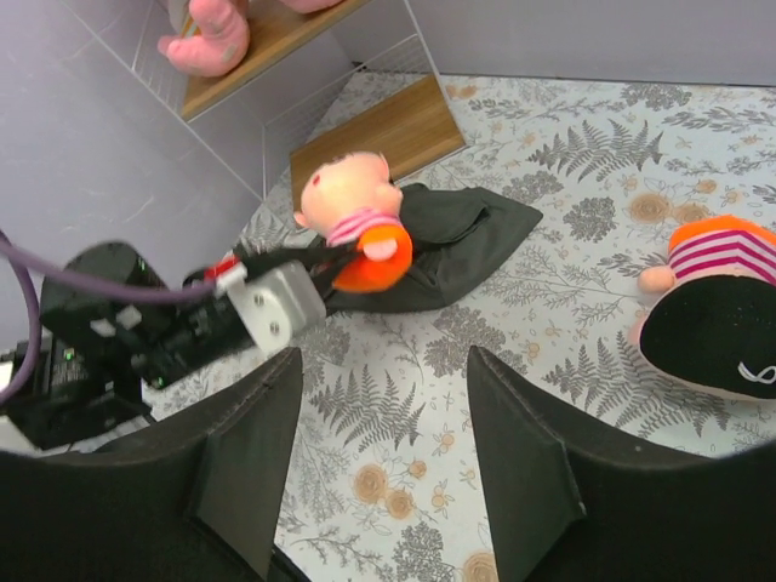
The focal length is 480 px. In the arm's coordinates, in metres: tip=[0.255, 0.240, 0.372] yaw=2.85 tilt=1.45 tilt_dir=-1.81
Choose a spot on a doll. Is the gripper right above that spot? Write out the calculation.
Doll: pixel (352, 203)
Spot straight below the gripper: (567, 512)
Offset right in the image ≈ -0.125 m
Offset up in the image ≈ 0.266 m
Image right, in the arm's axes = (cos(yaw), sin(yaw)) = (cos(2.85), sin(2.85)) = (-0.958, 0.287)
Image up, in the arm's axes = (-sin(yaw), cos(yaw)) = (-0.287, -0.958)
Move = offset right × image right + offset up × image up = -0.125 × (-0.958, 0.287) + 0.266 × (-0.287, -0.958) = (0.043, -0.291) m
Goal = tip + move = (0.255, 0.240) + (0.043, -0.291) = (0.298, -0.051) m
Length of the move = √(0.043² + (-0.291)²) = 0.294 m
Lined up (within 0.02 m)? 0.294 ≥ 0.02, so no
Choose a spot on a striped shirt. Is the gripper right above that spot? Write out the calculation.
Striped shirt: pixel (348, 230)
Spot straight below the gripper: (567, 512)
Offset right in the image ≈ -0.127 m
Offset up in the image ≈ 0.231 m
Image right, in the arm's axes = (cos(yaw), sin(yaw)) = (cos(2.85), sin(2.85)) = (-0.958, 0.287)
Image up, in the arm's axes = (-sin(yaw), cos(yaw)) = (-0.287, -0.958)
Move = offset right × image right + offset up × image up = -0.127 × (-0.958, 0.287) + 0.231 × (-0.287, -0.958) = (0.055, -0.258) m
Goal = tip + move = (0.255, 0.240) + (0.055, -0.258) = (0.310, -0.018) m
Length of the move = √(0.055² + (-0.258)²) = 0.264 m
Lined up (within 0.02 m)? 0.264 ≥ 0.02, so no
